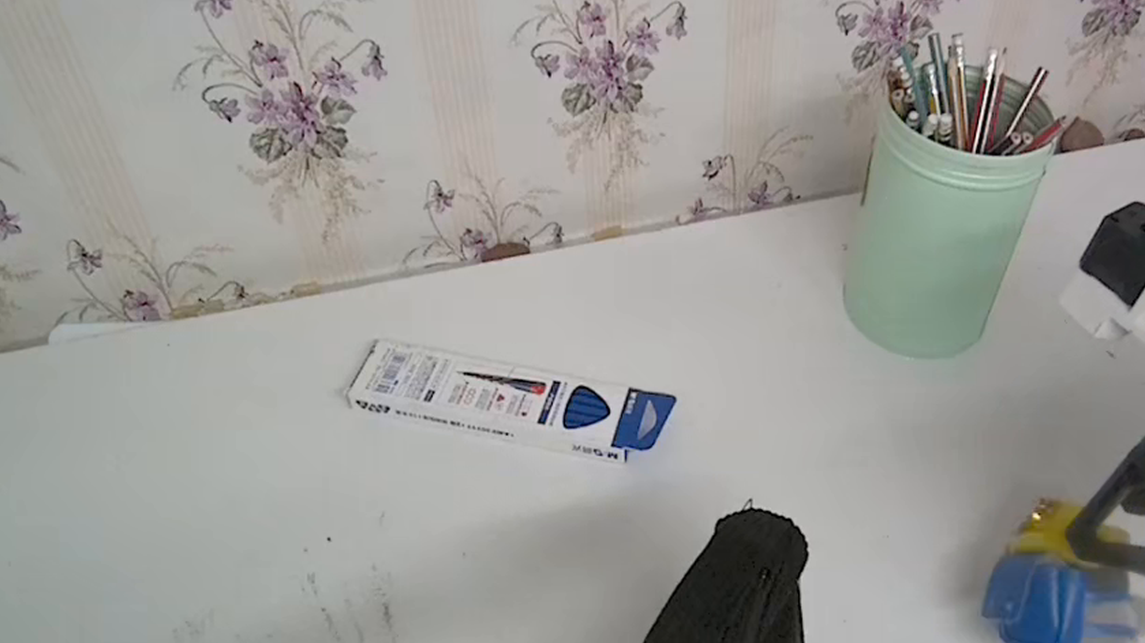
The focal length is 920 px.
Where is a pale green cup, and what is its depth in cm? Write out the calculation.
Position in the image: (947, 201)
Opposite edges: (857, 220), (1009, 260)
Span in pixels = √((1009 − 857)² + (260 − 220)²) = 157 px
Actual span ≈ 9.9 cm
Depth = focal length × actual span / span in pixels = 920 × 9.9 / 157 = 58.0 cm
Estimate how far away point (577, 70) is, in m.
0.647
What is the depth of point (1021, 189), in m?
0.552
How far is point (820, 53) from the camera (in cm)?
71.1
